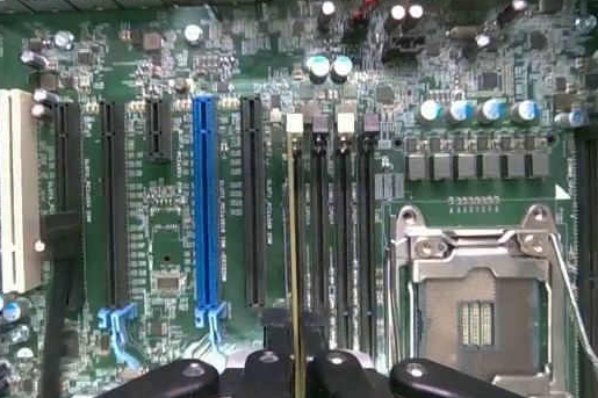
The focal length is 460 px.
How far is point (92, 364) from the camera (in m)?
0.206
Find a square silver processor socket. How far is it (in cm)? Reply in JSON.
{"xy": [477, 305], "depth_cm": 19.7}
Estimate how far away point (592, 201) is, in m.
0.196
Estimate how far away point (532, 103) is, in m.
0.191
